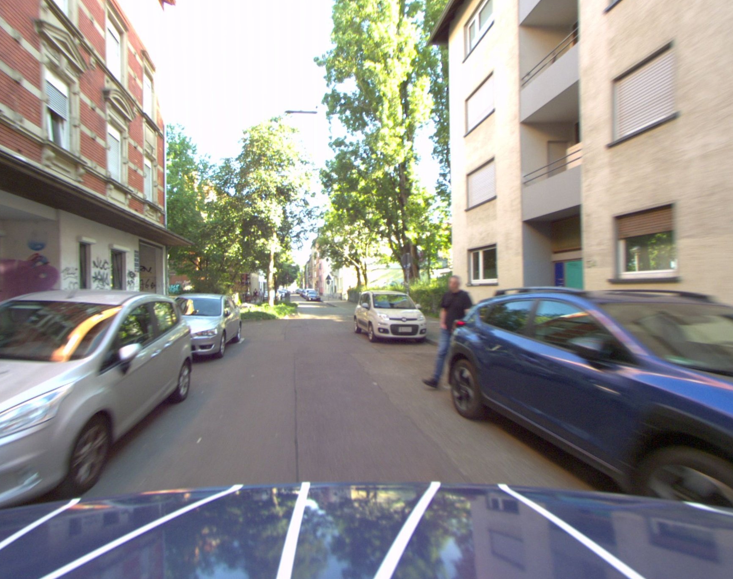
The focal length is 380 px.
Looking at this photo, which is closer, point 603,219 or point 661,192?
point 661,192

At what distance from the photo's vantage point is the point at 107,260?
10.3 metres

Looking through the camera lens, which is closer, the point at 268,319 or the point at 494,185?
the point at 494,185

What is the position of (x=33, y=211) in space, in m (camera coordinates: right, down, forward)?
(-7.24, -1.70, 7.26)

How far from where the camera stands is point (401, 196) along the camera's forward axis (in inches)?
1047

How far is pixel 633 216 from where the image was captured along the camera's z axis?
834 cm

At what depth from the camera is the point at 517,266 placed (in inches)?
468

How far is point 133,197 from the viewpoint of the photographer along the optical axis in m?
12.2

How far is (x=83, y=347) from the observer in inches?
160

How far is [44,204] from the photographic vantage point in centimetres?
693

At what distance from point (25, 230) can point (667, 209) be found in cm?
1300

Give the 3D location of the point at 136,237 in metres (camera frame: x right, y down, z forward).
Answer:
(-7.94, -1.78, 12.07)

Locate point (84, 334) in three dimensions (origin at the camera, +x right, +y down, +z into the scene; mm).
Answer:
(-3982, 632, 4829)

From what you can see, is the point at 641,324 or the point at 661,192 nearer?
the point at 641,324

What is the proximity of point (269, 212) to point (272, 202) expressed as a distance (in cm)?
59

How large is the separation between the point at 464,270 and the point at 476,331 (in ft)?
34.8

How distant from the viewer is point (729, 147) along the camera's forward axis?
6.61 metres

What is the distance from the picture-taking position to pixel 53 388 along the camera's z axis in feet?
8.56

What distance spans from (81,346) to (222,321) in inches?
192

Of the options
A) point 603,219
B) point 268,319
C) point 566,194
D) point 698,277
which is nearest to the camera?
point 698,277

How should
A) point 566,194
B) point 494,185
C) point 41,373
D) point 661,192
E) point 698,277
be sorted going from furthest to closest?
point 494,185 > point 566,194 > point 661,192 > point 698,277 > point 41,373

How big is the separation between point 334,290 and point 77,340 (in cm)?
5600

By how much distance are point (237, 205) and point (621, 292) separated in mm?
18434
